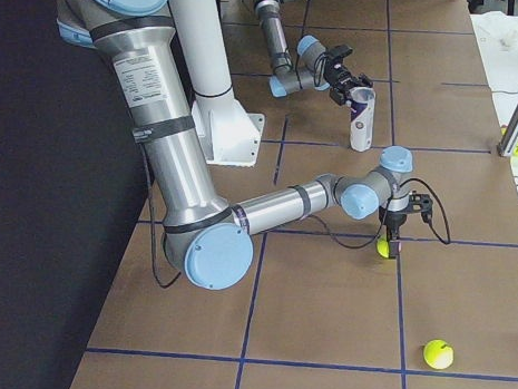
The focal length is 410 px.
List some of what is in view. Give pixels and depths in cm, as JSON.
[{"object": "white tennis ball can", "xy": [362, 97], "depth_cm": 133.2}]
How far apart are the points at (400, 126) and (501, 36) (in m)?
1.039
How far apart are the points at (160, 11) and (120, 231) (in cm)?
94.2
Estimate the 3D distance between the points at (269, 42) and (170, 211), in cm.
107.8
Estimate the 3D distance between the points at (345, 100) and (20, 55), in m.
0.832
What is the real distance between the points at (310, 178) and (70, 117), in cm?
69.2
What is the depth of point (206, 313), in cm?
109.6
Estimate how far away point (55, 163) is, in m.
0.979
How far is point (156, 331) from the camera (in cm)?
106.6
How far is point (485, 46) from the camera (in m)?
2.051
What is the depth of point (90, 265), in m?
1.204
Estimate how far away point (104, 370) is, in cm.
100.8
